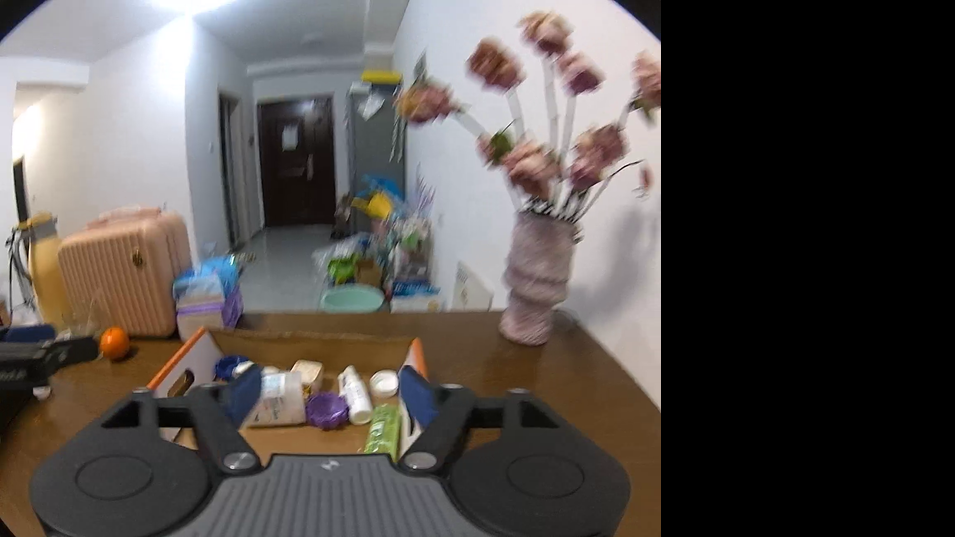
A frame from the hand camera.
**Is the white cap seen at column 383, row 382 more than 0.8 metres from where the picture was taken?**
no

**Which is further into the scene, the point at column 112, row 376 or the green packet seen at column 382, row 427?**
the point at column 112, row 376

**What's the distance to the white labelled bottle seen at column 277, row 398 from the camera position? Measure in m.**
around 0.333 metres

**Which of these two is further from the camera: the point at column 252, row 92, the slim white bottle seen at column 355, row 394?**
the point at column 252, row 92

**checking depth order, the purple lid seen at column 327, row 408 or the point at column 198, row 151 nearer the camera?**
the purple lid seen at column 327, row 408

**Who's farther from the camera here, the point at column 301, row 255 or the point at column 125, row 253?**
the point at column 301, row 255

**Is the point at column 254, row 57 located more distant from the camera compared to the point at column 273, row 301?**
yes

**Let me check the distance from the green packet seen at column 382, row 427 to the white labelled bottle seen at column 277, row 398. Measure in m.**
around 0.124 metres

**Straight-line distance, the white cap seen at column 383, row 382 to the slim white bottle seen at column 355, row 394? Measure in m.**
around 0.053 metres

